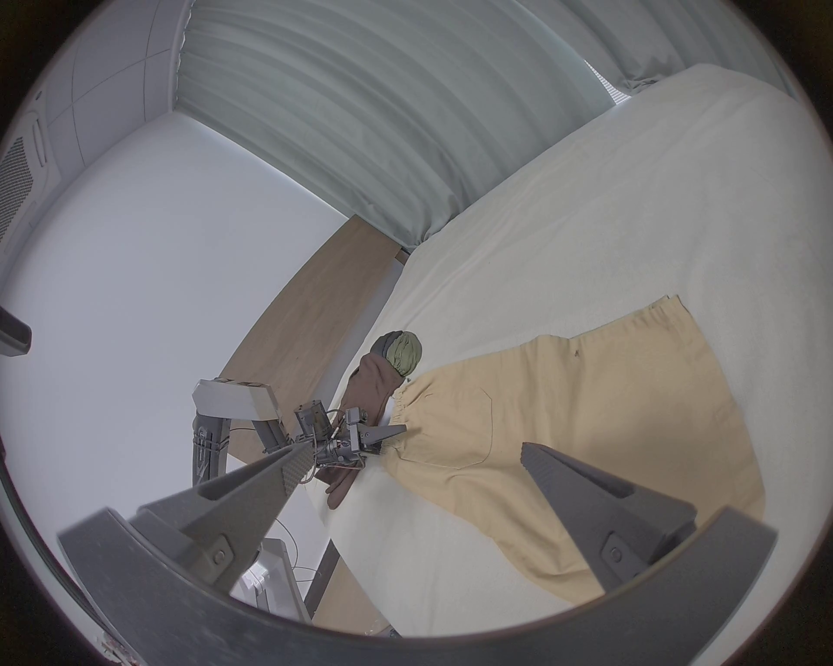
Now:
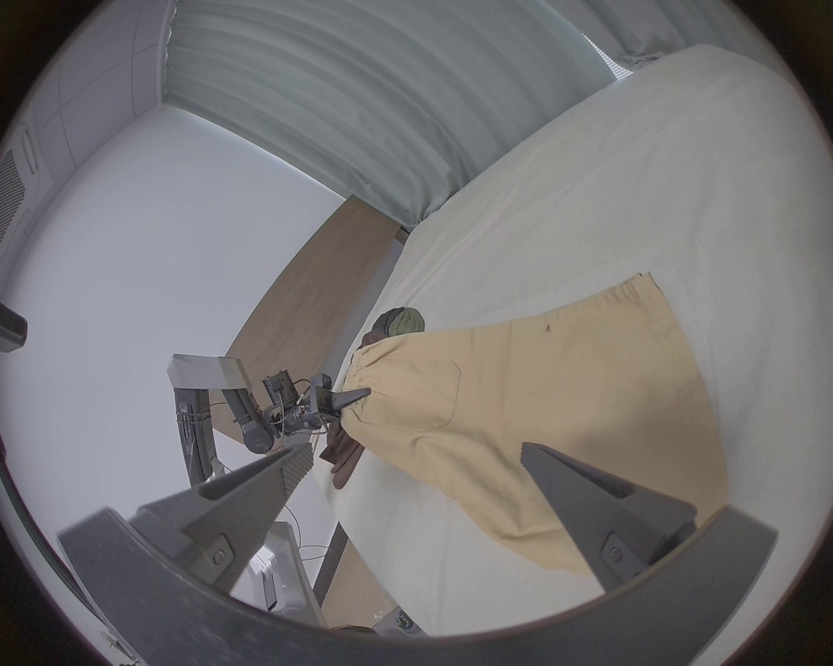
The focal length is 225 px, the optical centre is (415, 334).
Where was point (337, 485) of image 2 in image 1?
[332, 505]
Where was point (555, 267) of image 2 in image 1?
[549, 300]
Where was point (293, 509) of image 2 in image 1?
[288, 526]
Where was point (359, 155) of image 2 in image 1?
[362, 175]
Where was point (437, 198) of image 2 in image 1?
[438, 221]
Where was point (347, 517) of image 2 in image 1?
[341, 537]
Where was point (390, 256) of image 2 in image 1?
[390, 276]
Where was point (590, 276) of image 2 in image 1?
[583, 312]
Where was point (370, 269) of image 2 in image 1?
[370, 288]
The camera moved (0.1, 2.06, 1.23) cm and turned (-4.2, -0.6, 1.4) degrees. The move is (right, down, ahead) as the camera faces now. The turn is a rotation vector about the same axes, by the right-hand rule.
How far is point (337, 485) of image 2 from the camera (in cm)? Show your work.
In image 1: (332, 505)
Lens distortion: too large to triangulate
Estimated depth ≈ 46.7 cm
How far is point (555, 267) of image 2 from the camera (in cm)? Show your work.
In image 1: (549, 300)
Lens distortion: too large to triangulate
Estimated depth ≈ 30.3 cm
